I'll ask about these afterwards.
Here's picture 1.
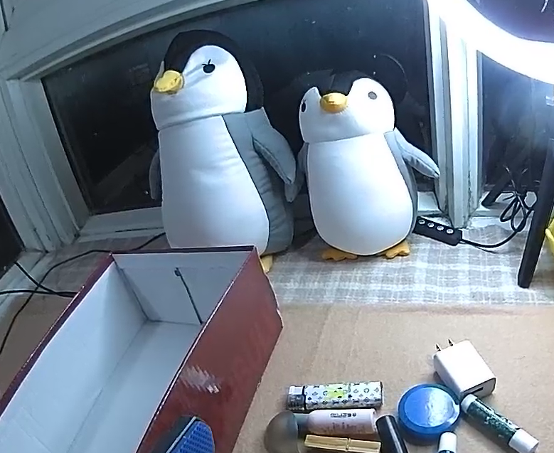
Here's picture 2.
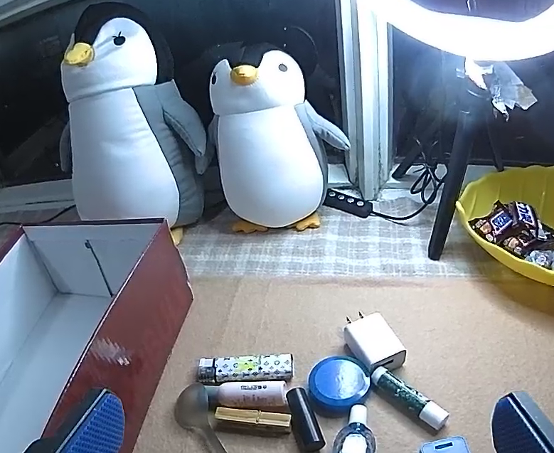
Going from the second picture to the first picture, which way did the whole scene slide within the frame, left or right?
right
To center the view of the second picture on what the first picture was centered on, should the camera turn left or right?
left
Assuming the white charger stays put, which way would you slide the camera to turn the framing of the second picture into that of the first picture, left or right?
left
